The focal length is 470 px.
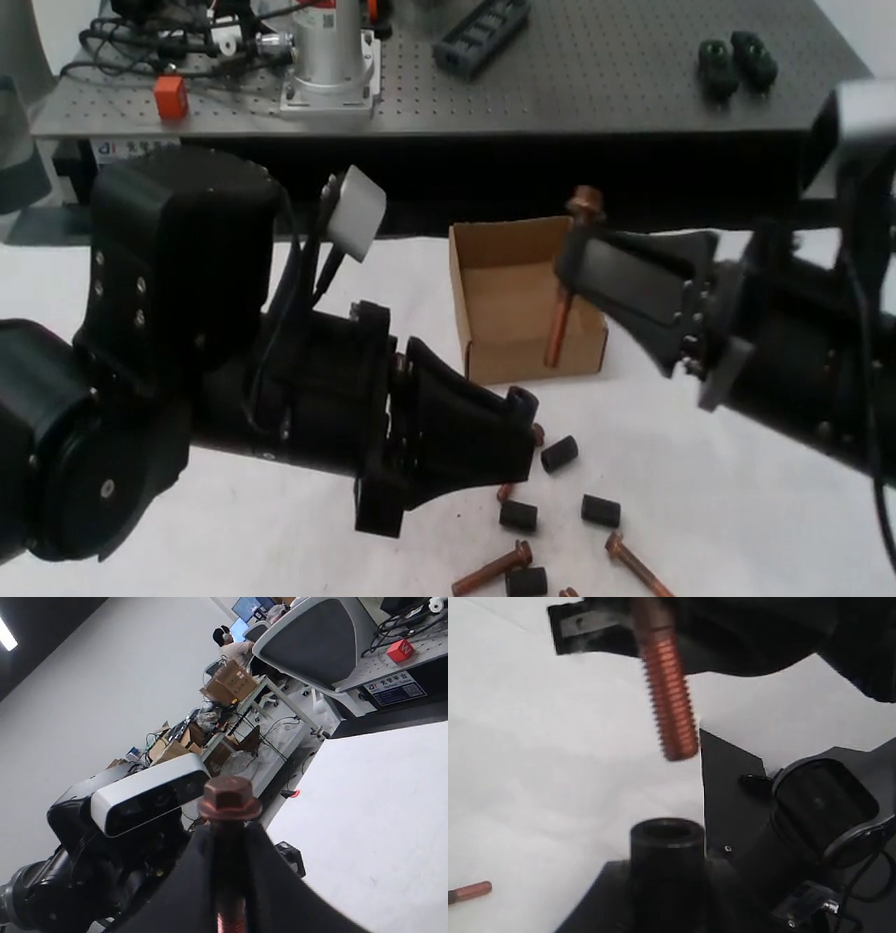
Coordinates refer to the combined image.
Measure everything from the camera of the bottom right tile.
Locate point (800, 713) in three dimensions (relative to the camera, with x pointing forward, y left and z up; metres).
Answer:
(0.763, -0.207, 0.082)

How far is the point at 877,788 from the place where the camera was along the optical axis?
1.313 ft

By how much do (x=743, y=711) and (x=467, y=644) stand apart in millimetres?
417

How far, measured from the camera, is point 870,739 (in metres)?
0.78

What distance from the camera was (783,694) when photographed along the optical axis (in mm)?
747

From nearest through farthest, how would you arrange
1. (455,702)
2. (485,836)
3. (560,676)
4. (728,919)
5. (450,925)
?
(728,919)
(450,925)
(485,836)
(455,702)
(560,676)

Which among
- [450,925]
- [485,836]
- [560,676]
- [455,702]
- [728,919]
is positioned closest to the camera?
[728,919]

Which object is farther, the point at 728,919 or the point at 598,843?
the point at 598,843

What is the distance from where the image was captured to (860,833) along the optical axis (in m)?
0.39

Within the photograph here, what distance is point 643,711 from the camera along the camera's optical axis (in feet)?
2.27

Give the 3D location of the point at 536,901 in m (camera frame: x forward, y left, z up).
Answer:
(0.368, 0.106, -0.106)

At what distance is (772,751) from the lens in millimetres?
808

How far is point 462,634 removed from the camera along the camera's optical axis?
0.60 m

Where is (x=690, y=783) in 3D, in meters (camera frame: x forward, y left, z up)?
(0.608, -0.025, -0.024)

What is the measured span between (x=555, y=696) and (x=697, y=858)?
1.735ft

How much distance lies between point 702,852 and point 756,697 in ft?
2.20

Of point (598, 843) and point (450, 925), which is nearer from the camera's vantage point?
point (450, 925)

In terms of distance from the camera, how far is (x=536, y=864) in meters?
0.39

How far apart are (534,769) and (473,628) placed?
261 millimetres

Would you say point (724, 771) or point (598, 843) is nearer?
point (598, 843)

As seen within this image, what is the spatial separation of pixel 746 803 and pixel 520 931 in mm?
383

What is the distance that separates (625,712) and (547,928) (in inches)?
14.39

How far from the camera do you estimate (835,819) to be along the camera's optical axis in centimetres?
40.7
